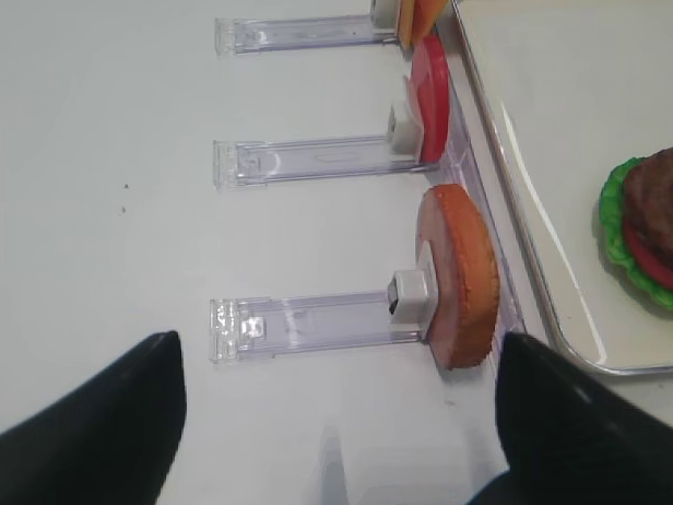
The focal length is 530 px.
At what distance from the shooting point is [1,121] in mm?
403

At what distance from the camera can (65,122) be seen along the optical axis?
0.403m

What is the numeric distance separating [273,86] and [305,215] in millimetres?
126

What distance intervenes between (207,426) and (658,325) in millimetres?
272

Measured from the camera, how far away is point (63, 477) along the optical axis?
0.072 metres

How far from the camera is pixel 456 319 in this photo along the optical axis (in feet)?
0.819

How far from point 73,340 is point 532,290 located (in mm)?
281

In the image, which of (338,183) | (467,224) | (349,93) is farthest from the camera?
(349,93)

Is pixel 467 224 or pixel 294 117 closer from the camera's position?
pixel 467 224

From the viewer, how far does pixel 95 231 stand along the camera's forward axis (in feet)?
1.174

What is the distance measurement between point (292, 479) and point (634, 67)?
0.406 meters

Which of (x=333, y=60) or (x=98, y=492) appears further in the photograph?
(x=333, y=60)

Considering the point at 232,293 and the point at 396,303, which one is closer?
the point at 396,303

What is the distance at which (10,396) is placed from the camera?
30.5cm

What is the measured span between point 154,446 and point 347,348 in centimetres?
22.1

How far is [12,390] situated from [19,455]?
27.8 cm

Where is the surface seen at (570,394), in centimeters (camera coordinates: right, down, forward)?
(3.8, 2.3, 9.0)

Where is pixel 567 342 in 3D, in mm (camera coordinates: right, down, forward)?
(135, 52, 317)

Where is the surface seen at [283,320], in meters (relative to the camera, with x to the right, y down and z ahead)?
(-0.032, 0.041, 0.328)

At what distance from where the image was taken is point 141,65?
434 millimetres

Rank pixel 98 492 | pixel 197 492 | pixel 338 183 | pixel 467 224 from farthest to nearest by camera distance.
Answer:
pixel 338 183
pixel 197 492
pixel 467 224
pixel 98 492

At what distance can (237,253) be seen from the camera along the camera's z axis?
1.151 feet

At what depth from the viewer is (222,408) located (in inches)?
11.93
